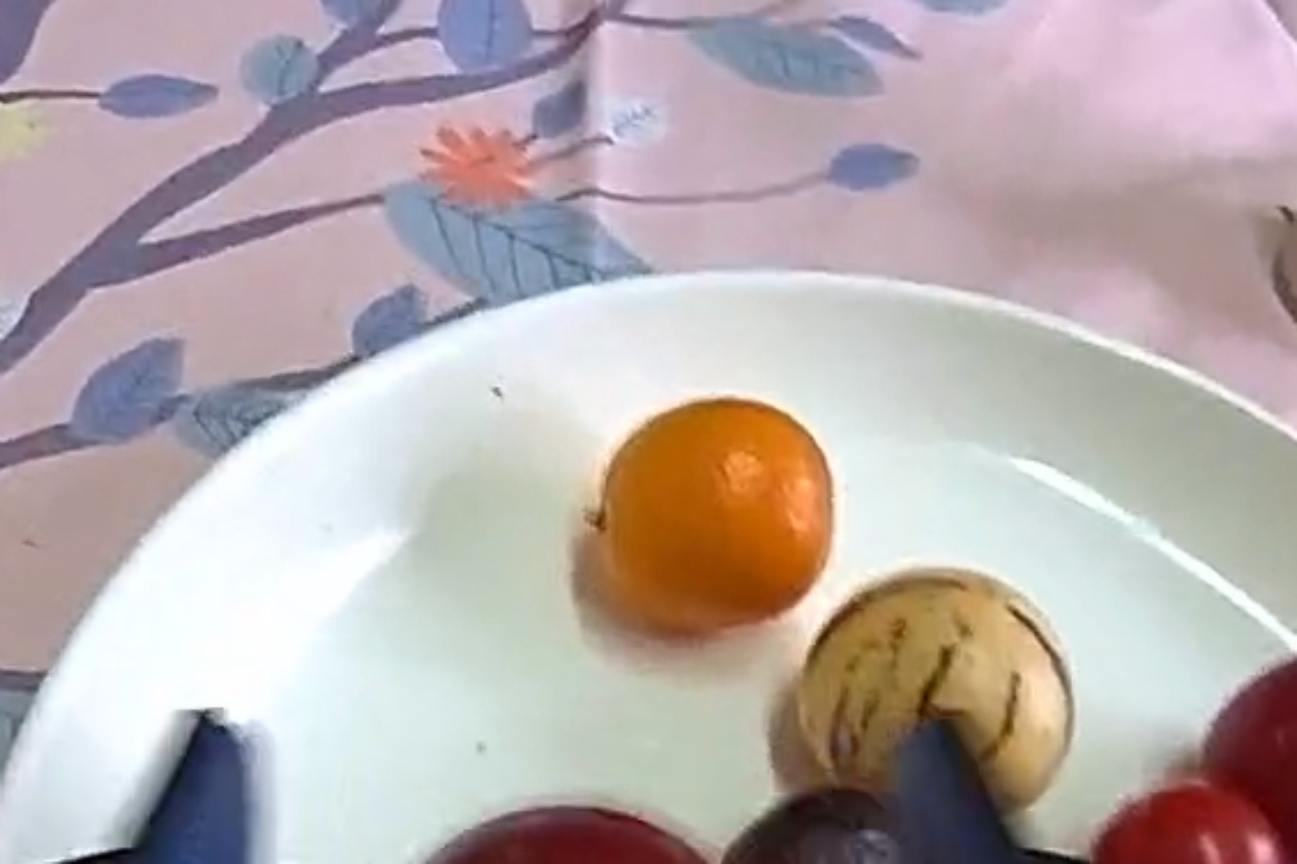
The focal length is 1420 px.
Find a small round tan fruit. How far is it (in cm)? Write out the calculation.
Pixel: (918, 648)
Edge pixels: (803, 664), (1073, 701)
Span in the image = √((1073 - 803)² + (701 - 664)²) = 273 px
Physical span ≈ 3.9 cm
Depth = focal length × physical span / span in the image = 1420 × 3.9 / 273 = 20.3 cm
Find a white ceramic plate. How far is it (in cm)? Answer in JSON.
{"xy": [367, 586], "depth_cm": 20.4}
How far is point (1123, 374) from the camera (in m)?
0.250
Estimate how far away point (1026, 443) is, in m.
0.249
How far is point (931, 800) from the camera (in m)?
0.107
